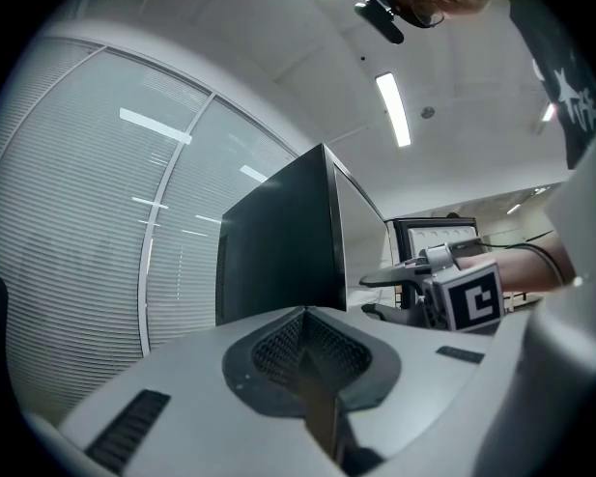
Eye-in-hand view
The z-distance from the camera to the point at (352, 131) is 83.1 in.
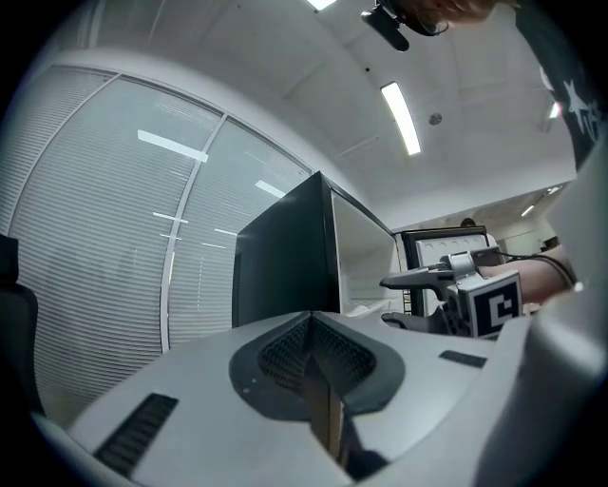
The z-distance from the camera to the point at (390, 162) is 104.1 in.
